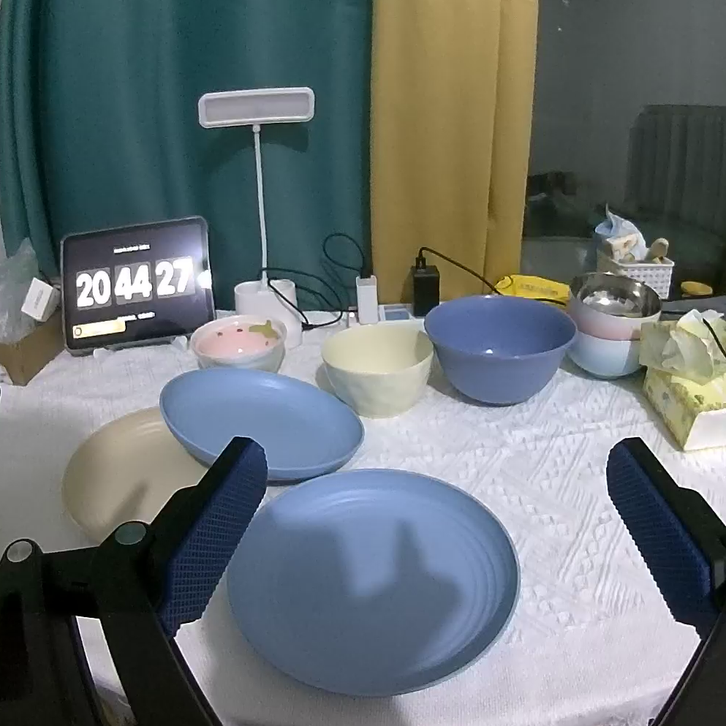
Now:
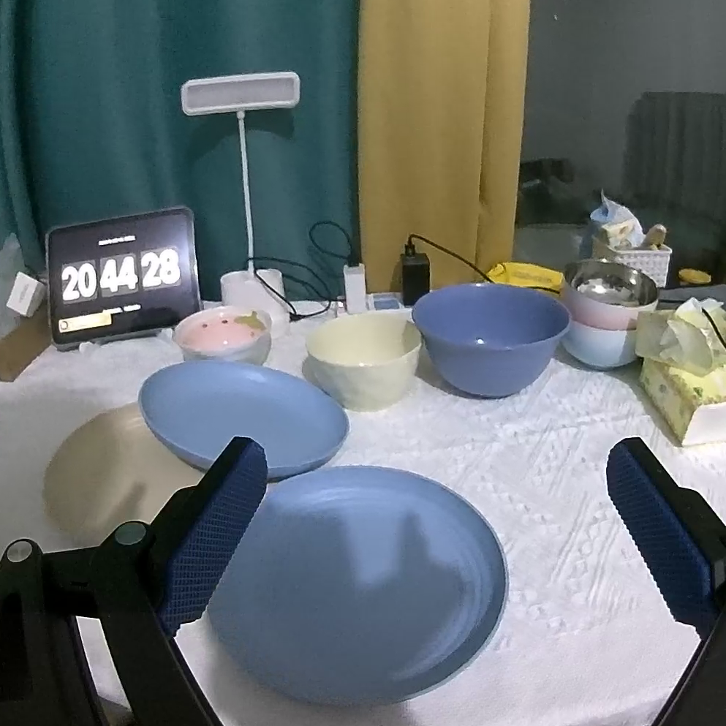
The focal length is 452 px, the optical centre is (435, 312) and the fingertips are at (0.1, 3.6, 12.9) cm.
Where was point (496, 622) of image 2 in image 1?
[507, 617]
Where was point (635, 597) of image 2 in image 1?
[639, 594]
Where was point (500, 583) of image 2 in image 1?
[512, 581]
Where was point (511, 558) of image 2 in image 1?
[522, 557]
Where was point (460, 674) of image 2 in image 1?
[472, 666]
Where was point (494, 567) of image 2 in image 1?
[506, 566]
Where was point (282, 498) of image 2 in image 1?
[299, 500]
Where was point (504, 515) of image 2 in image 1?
[513, 516]
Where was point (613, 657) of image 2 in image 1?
[618, 651]
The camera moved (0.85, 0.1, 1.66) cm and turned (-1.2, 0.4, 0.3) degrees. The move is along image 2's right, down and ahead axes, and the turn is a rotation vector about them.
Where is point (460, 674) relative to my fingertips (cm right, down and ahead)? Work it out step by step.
Match in image 1: (472, 666)
Lens distortion: too large to triangulate
Estimated depth ≈ 19.8 cm
Right of the camera ≈ 1.4 cm
Down from the camera ≈ 20.9 cm
From the fingertips = (right, down, depth) − fingertips = (1.4, 20.9, 19.8) − (0.1, 3.6, 12.9) = (1.3, 17.3, 6.9) cm
Between the fingers? no
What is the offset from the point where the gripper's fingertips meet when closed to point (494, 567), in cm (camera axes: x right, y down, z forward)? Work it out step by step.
Match in image 1: (506, 566)
Lens distortion: too large to triangulate
Estimated depth ≈ 25.6 cm
Right of the camera ≈ 3.9 cm
Down from the camera ≈ 16.5 cm
From the fingertips = (right, down, depth) − fingertips = (3.9, 16.5, 25.6) − (0.1, 3.6, 12.9) = (3.8, 12.9, 12.7) cm
Between the fingers? no
